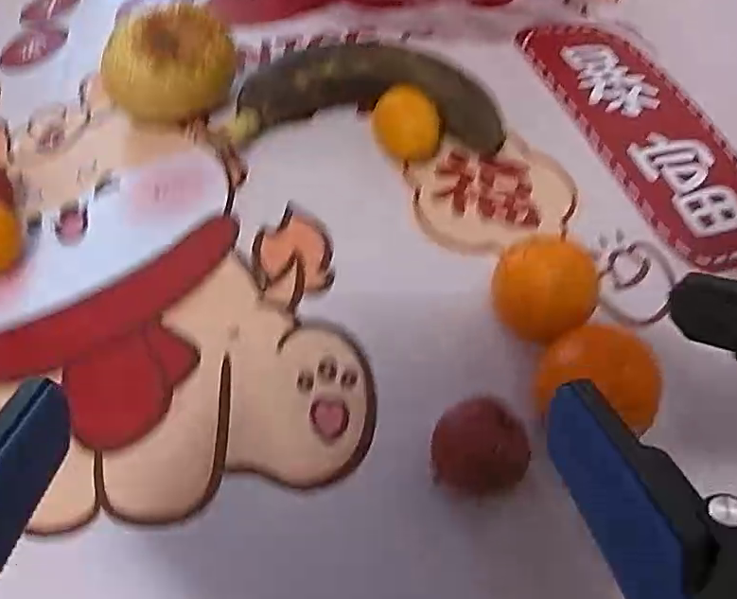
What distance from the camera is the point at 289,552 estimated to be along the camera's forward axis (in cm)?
17.4

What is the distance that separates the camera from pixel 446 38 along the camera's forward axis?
0.34 metres

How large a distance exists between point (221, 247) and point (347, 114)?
4.05 inches

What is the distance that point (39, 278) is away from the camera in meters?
0.23

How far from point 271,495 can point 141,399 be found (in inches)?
2.38

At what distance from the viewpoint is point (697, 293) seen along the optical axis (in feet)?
0.42

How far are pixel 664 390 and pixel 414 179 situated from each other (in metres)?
0.14

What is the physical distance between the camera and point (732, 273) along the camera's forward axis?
0.781 feet

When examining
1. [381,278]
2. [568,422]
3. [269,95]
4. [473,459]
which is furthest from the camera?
[269,95]

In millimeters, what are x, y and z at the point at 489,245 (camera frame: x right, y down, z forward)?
(52, -22, 245)

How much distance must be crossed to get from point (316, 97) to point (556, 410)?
215 millimetres

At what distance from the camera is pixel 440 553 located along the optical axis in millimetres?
175

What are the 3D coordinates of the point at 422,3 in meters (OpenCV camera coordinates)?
(0.038, -0.183, 0.329)

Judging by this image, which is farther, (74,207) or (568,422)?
(74,207)

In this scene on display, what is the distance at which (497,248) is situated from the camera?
24.3 cm

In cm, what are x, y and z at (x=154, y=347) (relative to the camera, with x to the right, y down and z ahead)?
(-8.1, 2.0, 21.3)

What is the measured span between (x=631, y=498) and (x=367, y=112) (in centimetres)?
24.9

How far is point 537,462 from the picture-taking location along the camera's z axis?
19.2 centimetres

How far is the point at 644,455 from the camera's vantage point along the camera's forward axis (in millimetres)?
88

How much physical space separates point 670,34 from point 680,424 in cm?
30.3

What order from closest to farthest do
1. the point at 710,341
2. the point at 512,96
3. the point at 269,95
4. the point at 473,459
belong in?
1. the point at 710,341
2. the point at 473,459
3. the point at 269,95
4. the point at 512,96

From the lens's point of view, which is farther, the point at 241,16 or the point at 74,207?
the point at 241,16

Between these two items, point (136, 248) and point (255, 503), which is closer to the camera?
point (255, 503)
